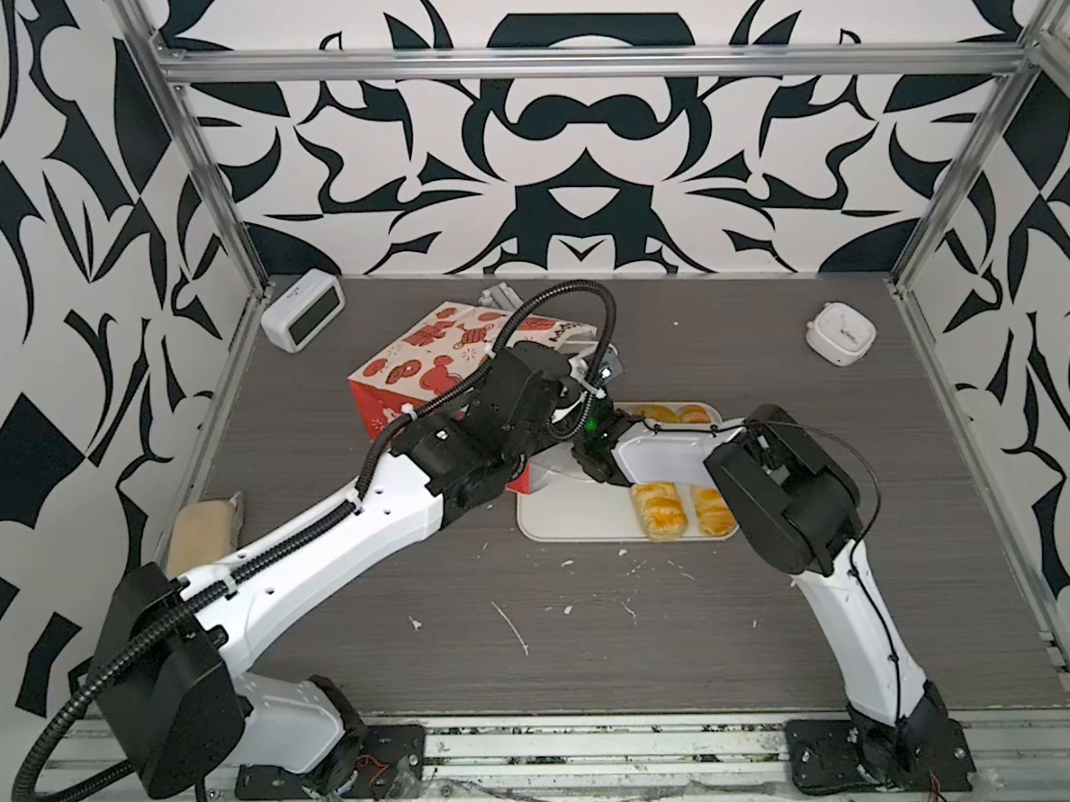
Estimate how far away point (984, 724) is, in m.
0.78
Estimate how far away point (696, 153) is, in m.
1.09
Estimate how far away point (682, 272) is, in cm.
127.8
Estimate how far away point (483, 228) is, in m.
1.19
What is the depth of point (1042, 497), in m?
0.93
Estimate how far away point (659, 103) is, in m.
1.02
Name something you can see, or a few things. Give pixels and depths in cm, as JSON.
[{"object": "white round timer", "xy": [840, 333], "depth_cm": 111.0}, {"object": "aluminium base rail", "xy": [640, 785], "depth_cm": 74.1}, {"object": "white digital clock", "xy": [304, 307], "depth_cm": 108.9}]
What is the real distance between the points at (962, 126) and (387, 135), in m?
0.89
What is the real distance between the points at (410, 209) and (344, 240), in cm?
14.8
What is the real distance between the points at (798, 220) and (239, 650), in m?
1.07
